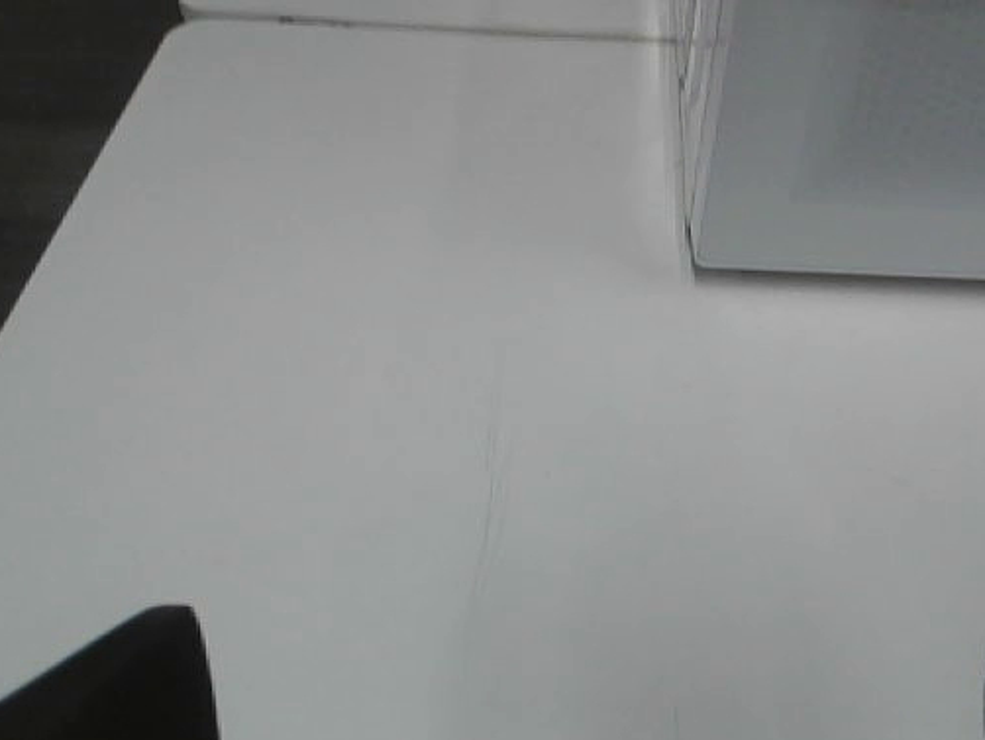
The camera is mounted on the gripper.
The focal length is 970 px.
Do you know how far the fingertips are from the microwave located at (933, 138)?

It measures 41 centimeters.

